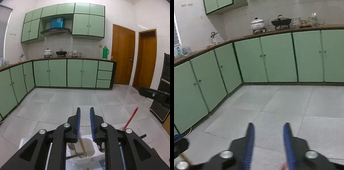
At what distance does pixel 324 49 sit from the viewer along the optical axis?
5.341ft

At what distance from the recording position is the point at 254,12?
2.36 meters

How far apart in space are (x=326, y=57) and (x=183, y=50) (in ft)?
6.59

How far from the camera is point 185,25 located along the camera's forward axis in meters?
1.97

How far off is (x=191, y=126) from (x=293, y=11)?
2199 mm

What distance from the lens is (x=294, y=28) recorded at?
1.77 metres

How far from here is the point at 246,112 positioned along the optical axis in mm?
1677

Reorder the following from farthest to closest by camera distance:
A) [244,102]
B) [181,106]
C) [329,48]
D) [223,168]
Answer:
[244,102]
[329,48]
[181,106]
[223,168]

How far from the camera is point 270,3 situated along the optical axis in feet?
7.11

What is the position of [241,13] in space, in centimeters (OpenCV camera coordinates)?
(-33.4, -133.7, 247.1)

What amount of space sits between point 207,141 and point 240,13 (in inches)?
87.90

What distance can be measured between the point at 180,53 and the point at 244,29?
127.8 centimetres

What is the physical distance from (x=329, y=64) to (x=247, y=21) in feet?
5.46

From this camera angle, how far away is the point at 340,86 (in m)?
1.70

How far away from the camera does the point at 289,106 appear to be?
1.58 m

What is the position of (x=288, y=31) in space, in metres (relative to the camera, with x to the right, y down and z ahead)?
(0.364, -0.686, 1.748)

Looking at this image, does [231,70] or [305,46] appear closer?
[305,46]

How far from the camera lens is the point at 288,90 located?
192.9cm

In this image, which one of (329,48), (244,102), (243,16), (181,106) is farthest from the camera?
(243,16)

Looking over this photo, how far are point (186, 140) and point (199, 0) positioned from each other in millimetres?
2724

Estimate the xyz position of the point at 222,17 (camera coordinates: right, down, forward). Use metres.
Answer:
(-0.754, -1.370, 2.684)

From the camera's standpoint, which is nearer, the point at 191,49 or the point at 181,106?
the point at 181,106

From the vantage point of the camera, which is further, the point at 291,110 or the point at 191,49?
the point at 191,49
